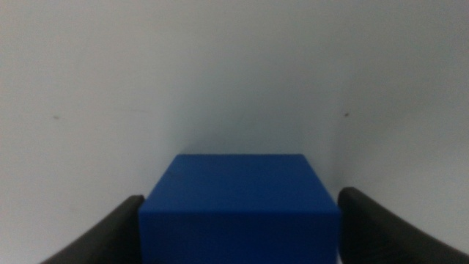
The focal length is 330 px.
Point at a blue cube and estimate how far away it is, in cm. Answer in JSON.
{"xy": [237, 209], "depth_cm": 9.1}
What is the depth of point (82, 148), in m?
0.14
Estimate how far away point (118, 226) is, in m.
0.09
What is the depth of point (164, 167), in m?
0.14
